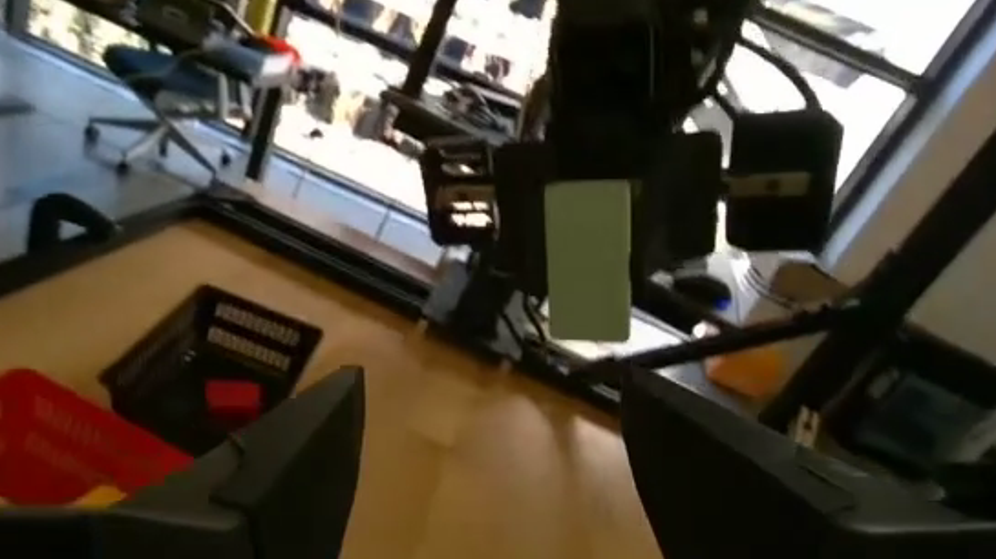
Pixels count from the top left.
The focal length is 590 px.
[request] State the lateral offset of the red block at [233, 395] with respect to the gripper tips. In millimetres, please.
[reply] Roughly 160 mm to the left for the red block at [233, 395].
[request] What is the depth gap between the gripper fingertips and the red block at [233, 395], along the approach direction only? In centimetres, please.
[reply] 29.0 cm.
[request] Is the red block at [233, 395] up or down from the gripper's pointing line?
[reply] For pointing at the red block at [233, 395], the required vertical shift in the tool frame is down.
